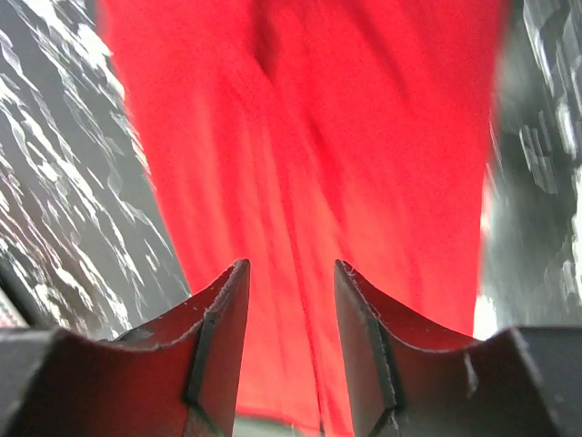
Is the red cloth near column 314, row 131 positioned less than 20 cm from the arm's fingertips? yes
